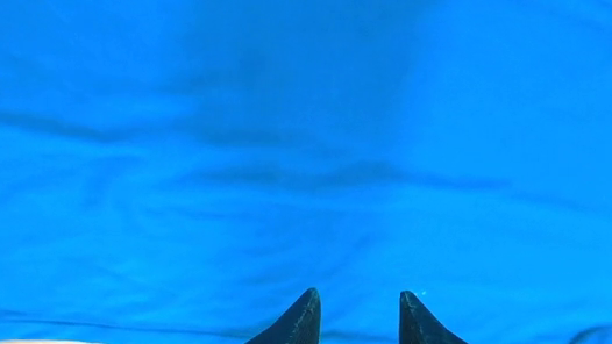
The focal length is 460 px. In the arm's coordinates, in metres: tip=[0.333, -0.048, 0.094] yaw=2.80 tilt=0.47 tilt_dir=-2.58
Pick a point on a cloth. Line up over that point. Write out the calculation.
Cloth: pixel (354, 131)
Going straight down, the gripper lands at: (307, 204)
Gap right in the image ≈ 0.023 m
Gap up in the image ≈ 0.035 m
Image right, in the arm's axes = (cos(yaw), sin(yaw)) = (cos(2.80), sin(2.80)) = (-0.942, 0.335)
Image up, in the arm's axes = (-sin(yaw), cos(yaw)) = (-0.335, -0.942)
Move = gap right × image right + gap up × image up = 0.023 × (-0.942, 0.335) + 0.035 × (-0.335, -0.942) = (-0.033, -0.025) m
Target = tip + move = (0.333, -0.048) + (-0.033, -0.025) = (0.300, -0.073) m
Distance to move = √((-0.033)² + (-0.025)²) = 0.041 m
Lined up already (within 0.02 m)? 0.041 ≥ 0.02, so no
